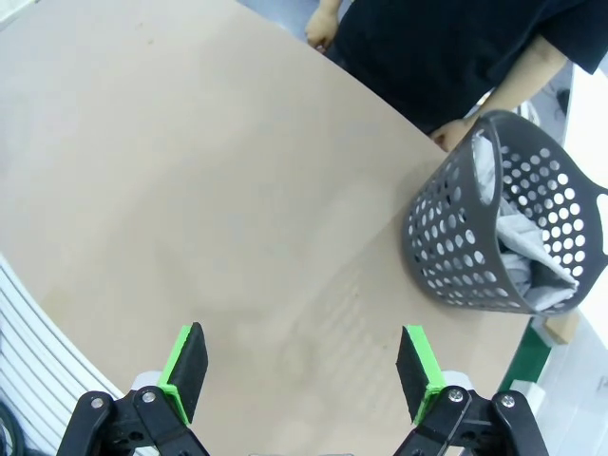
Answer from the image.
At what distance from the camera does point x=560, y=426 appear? About 101.1 centimeters.
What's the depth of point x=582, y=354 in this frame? About 115.3 centimeters.
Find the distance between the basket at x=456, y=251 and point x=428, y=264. About 7.2 centimeters.
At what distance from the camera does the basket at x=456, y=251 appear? About 34.9 centimeters.
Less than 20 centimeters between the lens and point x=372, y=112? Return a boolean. False
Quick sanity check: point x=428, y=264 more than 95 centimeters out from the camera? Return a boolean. False
